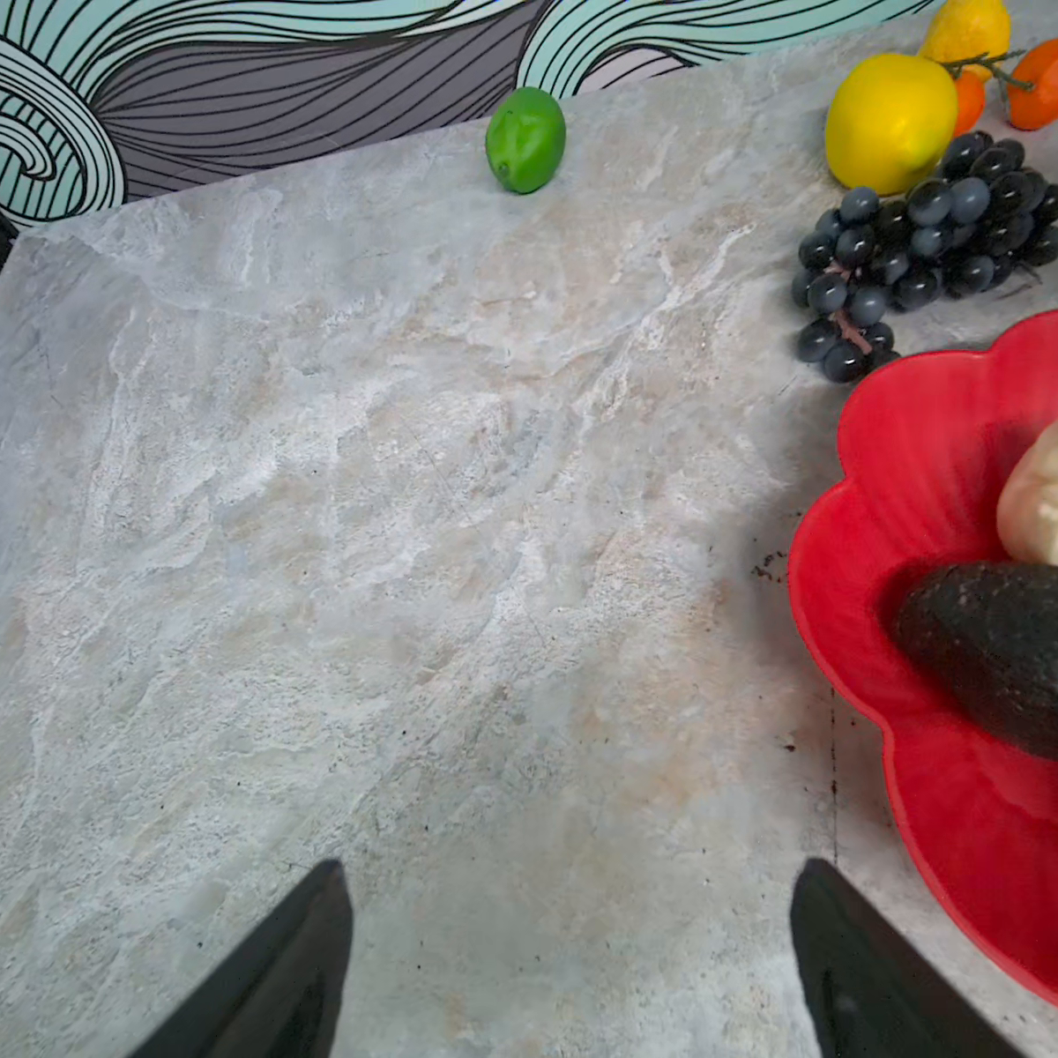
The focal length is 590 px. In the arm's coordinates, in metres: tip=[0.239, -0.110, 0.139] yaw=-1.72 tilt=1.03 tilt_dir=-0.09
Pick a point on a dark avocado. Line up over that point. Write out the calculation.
Dark avocado: pixel (1054, 659)
Spot straight below the gripper: (610, 906)
Offset right in the image: about 0.143 m
Offset up in the image: about 0.059 m
Image right, in the arm's axes = (cos(yaw), sin(yaw)) = (cos(-1.72), sin(-1.72)) = (-0.149, -0.989)
Image up, in the arm's axes = (-sin(yaw), cos(yaw)) = (0.989, -0.149)
Move = offset right * image right + offset up * image up = 0.143 * (-0.149, -0.989) + 0.059 * (0.989, -0.149) = (0.037, -0.150) m
New position = tip + move = (0.239, -0.110) + (0.037, -0.150) = (0.276, -0.260) m
Distance to move = sqrt(0.037^2 + (-0.150)^2) = 0.154 m
Lined up already (within 0.02 m)? 0.154 >= 0.02, so no
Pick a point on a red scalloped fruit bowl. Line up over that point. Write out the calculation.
Red scalloped fruit bowl: pixel (942, 420)
Spot straight below the gripper: (610, 906)
Offset right in the image: about 0.149 m
Offset up in the image: about 0.164 m
Image right, in the arm's axes = (cos(yaw), sin(yaw)) = (cos(-1.72), sin(-1.72)) = (-0.149, -0.989)
Image up, in the arm's axes = (-sin(yaw), cos(yaw)) = (0.989, -0.149)
Move = offset right * image right + offset up * image up = 0.149 * (-0.149, -0.989) + 0.164 * (0.989, -0.149) = (0.140, -0.172) m
New position = tip + move = (0.239, -0.110) + (0.140, -0.172) = (0.379, -0.282) m
Distance to move = sqrt(0.140^2 + (-0.172)^2) = 0.222 m
Lined up already (within 0.02 m)? 0.222 >= 0.02, so no
